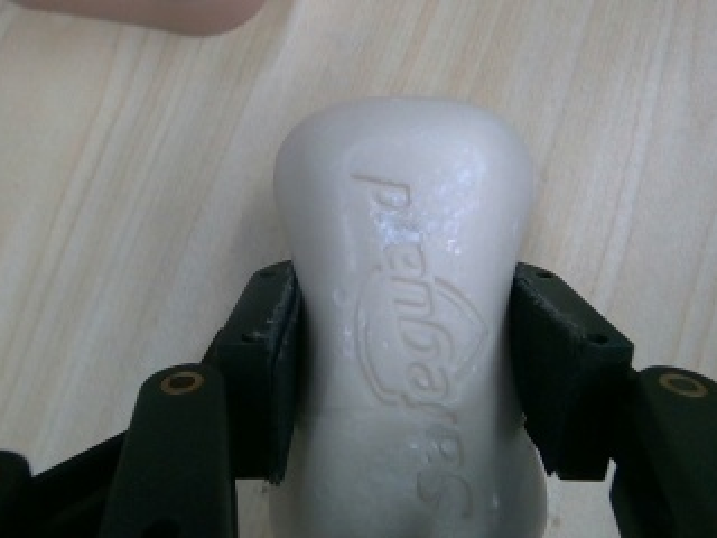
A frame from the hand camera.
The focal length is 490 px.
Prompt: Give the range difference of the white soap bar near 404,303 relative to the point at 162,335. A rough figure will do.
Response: About -0.05 meters

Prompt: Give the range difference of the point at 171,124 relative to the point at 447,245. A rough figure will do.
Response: About 0.06 meters

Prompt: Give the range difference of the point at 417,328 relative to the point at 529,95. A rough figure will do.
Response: About -0.06 meters

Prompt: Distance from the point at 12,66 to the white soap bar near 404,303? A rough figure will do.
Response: About 0.14 meters

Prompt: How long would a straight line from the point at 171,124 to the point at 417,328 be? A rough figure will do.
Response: About 0.10 meters

